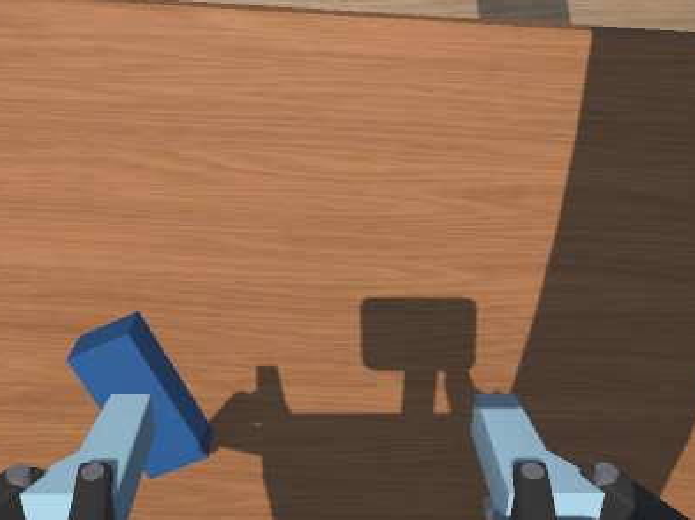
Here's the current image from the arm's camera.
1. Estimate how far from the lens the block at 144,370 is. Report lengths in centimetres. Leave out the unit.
36.4
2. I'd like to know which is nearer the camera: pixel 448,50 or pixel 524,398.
pixel 448,50
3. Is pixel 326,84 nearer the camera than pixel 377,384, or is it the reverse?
pixel 326,84
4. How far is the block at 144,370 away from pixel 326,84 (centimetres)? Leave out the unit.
16.2
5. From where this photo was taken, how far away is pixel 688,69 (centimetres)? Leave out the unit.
34.6
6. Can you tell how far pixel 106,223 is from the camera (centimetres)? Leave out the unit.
36.0
